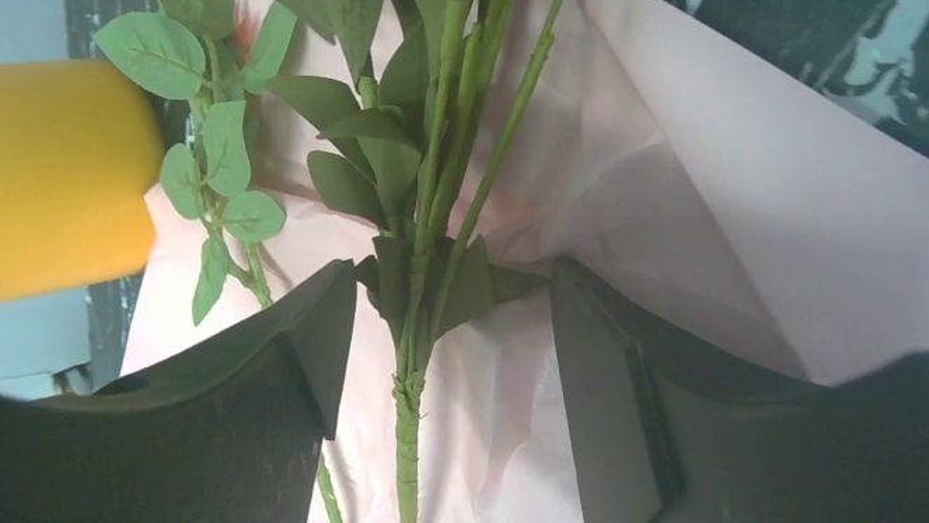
Suppose the yellow vase gets bumped leftward in the photo. Does that move it toward the centre?
=> No
To centre the green leaf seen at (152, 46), which direction would be productive to pan, left or right?
=> Left
If you kept only the pixel columns with index below width / 2, would the yellow vase still be visible?
=> Yes
If something struck the green leaf on its right as seen in the photo, would the green leaf move toward the middle or the edge of the frame?
=> The edge
If the image is covered over from the top downward, is the yellow vase hidden before the green leaf?
=> No
